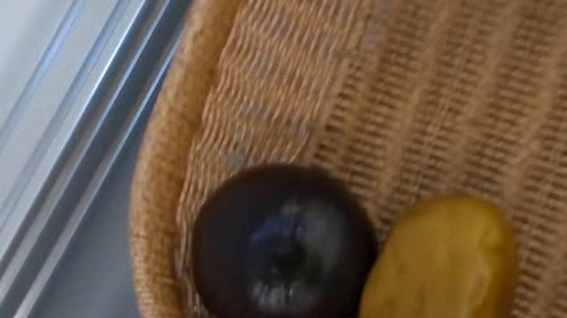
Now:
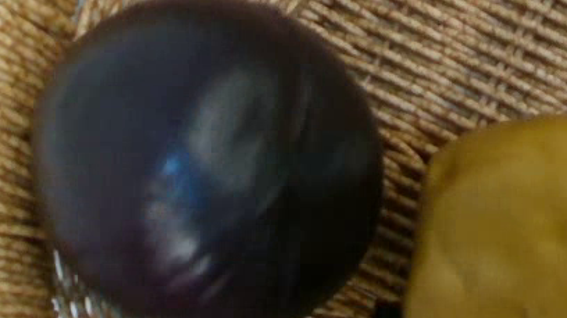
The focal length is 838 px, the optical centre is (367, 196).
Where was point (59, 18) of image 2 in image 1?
[176, 171]
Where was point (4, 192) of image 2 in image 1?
[157, 261]
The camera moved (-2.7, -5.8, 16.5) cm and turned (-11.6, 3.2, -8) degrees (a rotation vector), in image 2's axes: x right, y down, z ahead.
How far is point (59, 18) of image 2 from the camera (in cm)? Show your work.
Match in image 1: (176, 171)
Lens distortion: small
With the camera's turn undone = (176, 171) rotated by (11.6, -3.2, 8) degrees = (137, -35)
Parallax in x = 137 − 59 = 78 px
Pixels from centre = 137 − 367 = -230 px
Depth = (focal length × move right − pixels from centre × move ahead) / parallax = (838 × (-2.7) − (-230) × 16.5) / 78 = (-2262.6 − (-3795)) / 78 = 1532.4 / 78 = 19.6 cm
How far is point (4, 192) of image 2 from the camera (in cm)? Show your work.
Match in image 1: (157, 261)
Lens distortion: small
With the camera's turn undone = (157, 261) rotated by (11.6, -3.2, 8) degrees = (109, 57)
Parallax in y = 57 − 192 = -135 px
Pixels from centre = 57 − 196 = -139 px
Depth = (focal length × move down − pixels from centre × move ahead) / parallax = (838 × (-5.8) − (-139) × 16.5) / (-135) = (-4860.4 − (-2293.5)) / (-135) = -2566.9 / (-135) = 19.0 cm
